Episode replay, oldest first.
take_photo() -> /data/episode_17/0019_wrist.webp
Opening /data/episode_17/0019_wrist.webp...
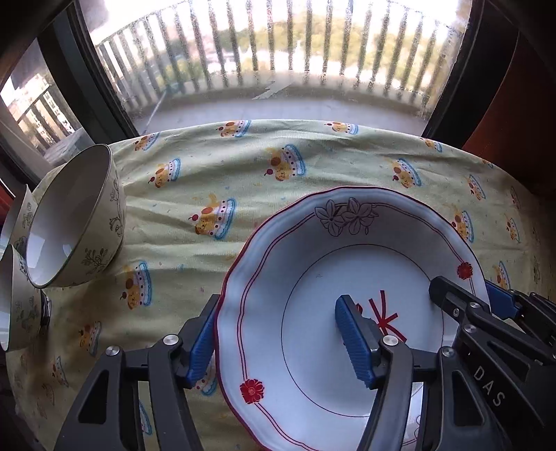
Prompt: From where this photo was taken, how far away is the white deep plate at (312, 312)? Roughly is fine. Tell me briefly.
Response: Close to 122 mm.

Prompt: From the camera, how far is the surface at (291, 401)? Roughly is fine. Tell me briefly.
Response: Estimated at 92 mm.

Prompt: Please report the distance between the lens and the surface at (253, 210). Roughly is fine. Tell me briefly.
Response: Estimated at 162 mm.

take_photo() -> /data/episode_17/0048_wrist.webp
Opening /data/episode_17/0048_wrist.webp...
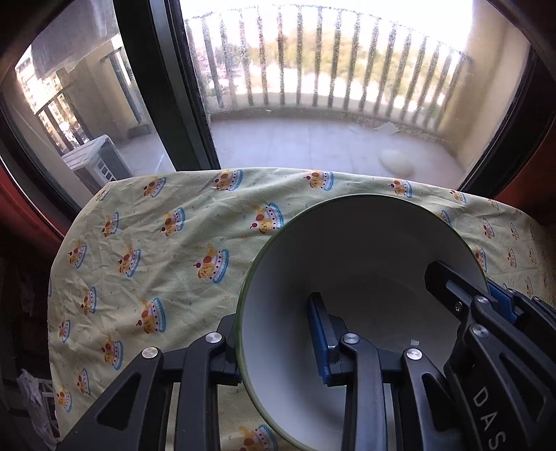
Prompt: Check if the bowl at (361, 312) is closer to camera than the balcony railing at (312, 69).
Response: Yes.

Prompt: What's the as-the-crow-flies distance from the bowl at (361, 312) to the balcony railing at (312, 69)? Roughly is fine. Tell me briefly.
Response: Roughly 395 mm in a straight line.

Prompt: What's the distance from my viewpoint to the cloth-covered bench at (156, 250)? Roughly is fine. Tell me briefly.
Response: Approximately 219 mm.

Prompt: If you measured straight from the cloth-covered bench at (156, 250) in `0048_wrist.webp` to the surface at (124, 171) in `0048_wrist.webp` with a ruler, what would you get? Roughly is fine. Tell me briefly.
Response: Approximately 1394 mm.

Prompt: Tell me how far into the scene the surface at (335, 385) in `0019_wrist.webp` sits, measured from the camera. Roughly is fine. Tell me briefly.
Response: I'd estimate 104 mm.

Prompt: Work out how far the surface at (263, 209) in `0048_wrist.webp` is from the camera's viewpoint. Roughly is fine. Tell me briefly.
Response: That's 237 mm.

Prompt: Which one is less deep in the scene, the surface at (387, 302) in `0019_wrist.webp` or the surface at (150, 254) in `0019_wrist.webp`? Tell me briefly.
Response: It looks like the surface at (387, 302) in `0019_wrist.webp` is nearer.

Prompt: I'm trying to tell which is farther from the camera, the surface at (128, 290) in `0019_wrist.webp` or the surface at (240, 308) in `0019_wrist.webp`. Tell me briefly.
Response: the surface at (128, 290) in `0019_wrist.webp`

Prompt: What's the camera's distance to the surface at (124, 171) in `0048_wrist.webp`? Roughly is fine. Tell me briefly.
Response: Looks like 1129 mm.

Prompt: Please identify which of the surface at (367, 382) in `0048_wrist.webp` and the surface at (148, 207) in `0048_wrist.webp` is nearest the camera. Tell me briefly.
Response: Closer: the surface at (367, 382) in `0048_wrist.webp`

